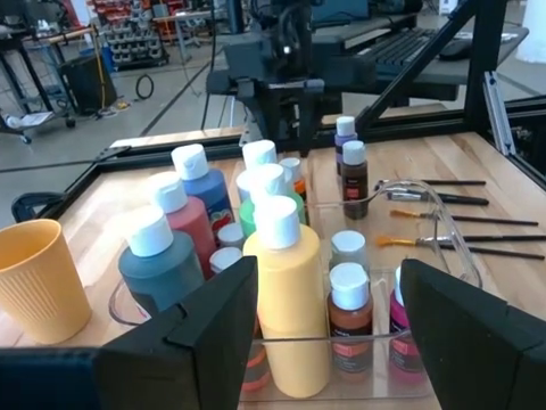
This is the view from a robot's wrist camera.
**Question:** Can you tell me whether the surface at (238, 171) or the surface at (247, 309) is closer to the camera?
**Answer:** the surface at (247, 309)

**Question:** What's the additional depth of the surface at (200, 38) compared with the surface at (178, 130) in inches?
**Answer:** 84.2 in

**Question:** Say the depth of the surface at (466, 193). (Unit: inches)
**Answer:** 19.6 in

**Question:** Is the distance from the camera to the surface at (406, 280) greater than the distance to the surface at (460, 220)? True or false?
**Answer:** false

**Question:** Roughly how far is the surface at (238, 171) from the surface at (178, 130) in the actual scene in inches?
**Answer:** 116.0 in

